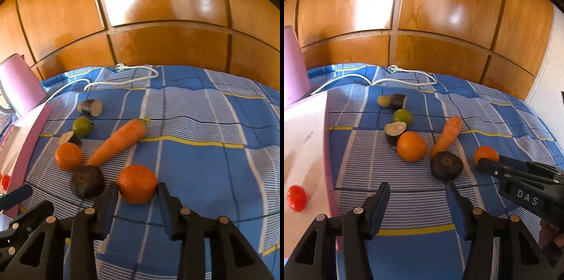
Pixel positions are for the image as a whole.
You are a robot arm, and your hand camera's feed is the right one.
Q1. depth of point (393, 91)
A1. 28.3 cm

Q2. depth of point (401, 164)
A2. 16.7 cm

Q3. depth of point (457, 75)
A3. 48.1 cm

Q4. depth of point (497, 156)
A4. 16.5 cm

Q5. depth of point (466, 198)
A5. 8.6 cm

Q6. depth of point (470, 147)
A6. 21.5 cm

